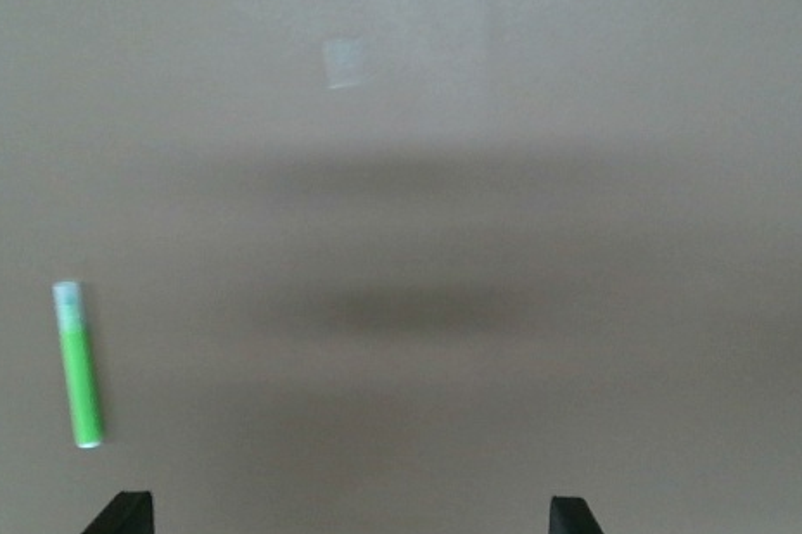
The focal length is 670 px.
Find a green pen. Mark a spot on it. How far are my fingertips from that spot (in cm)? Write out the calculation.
Where the fingertips would meet: pixel (354, 509), depth ≈ 16.4 cm
Green pen: pixel (66, 292), depth ≈ 48.7 cm
Ahead = object depth - fingertip depth = 48.7 - 16.4 = 32.3 cm
Right of the fingertips ≈ -23.1 cm
Down from the fingertips ≈ -3.5 cm
Distance = sqrt(ahead^2 + right^2 + down^2) = sqrt(32.3^2 + (-23.1)^2 + (-3.5)^2) = 39.9 cm
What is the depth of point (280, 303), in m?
0.48
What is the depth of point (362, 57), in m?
0.43
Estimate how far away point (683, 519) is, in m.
0.52
